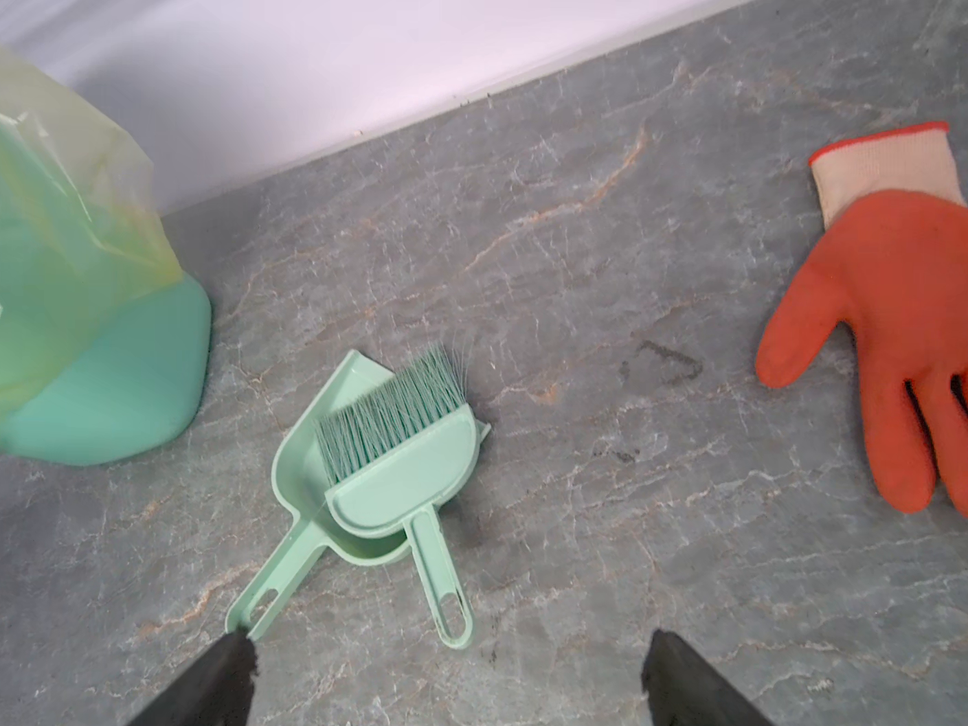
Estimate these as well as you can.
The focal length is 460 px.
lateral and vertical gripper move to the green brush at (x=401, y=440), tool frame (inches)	left by 1.2, then down by 3.5
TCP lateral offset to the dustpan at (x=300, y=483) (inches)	left by 4.5
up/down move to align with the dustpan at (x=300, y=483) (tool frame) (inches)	down by 5.4
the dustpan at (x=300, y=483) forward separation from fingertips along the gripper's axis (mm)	240
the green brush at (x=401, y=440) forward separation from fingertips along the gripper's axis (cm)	22.3
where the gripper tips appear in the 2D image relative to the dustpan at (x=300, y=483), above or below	below
